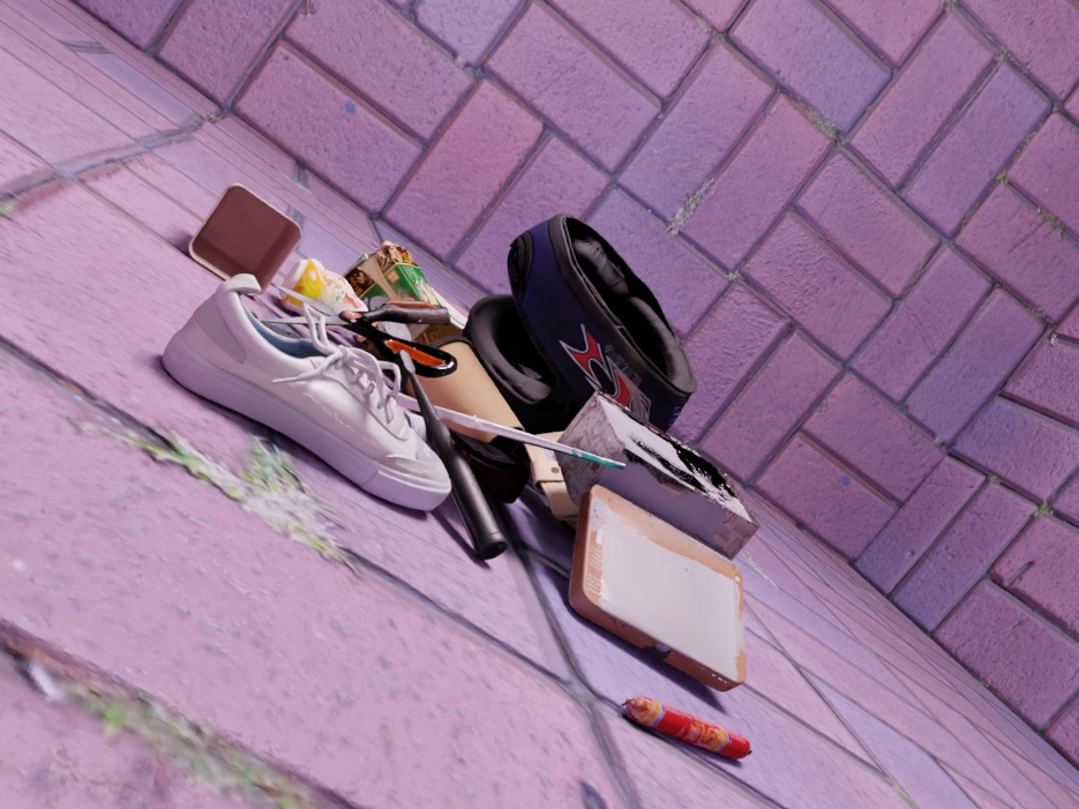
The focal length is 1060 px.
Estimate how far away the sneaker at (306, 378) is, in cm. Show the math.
Edge pixels: (184, 322), (451, 489)
Actual size parallel to the image plane ≈ 23.0 cm
Apparent size = √((451 - 184)² + (489 - 322)²) = 315 px
Distance from the camera = focal length · actual size / apparent size = 1060 · 23.0 / 315 = 77.4 cm
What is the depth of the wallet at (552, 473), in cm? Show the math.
Edge pixels: (547, 432), (565, 523)
Actual size parallel to the image plane ≈ 9.6 cm
Apparent size = √((565 - 547)² + (523 - 432)²) = 93 px
Distance from the camera = focal length · actual size / apparent size = 1060 · 9.6 / 93 = 109.4 cm
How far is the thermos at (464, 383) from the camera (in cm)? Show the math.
Edge pixels: (455, 336), (516, 427)
Actual size parallel to the image plane ≈ 11.7 cm
Apparent size = √((516 - 455)² + (427 - 336)²) = 110 px
Distance from the camera = focal length · actual size / apparent size = 1060 · 11.7 / 110 = 112.7 cm
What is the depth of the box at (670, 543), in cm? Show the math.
Edge pixels: (596, 394), (730, 690)
Actual size parallel to the image plane ≈ 29.6 cm
Apparent size = √((730 - 596)² + (690 - 394)²) = 325 px
Distance from the camera = focal length · actual size / apparent size = 1060 · 29.6 / 325 = 96.5 cm
